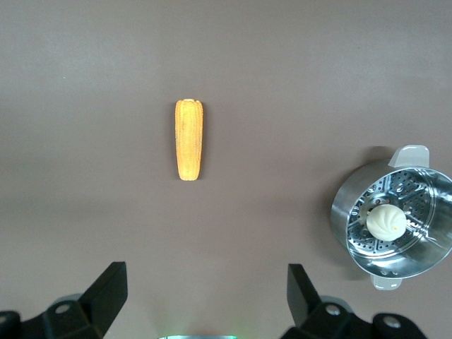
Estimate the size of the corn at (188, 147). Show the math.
True size: about 15.3 cm
Endpoints: (188, 99), (188, 180)
Size in pixels = 180 - 99 = 81 px
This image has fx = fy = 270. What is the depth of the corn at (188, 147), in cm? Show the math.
Distance = focal length * true size / size in pixels = 270 * 15.3 / 81 = 51.0 cm
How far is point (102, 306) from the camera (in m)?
0.120
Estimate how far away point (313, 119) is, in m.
0.546
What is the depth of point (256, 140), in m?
0.553
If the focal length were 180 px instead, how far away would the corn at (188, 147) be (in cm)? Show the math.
Distance = focal length * true size / size in pixels = 180 * 15.3 / 81 = 34.0 cm
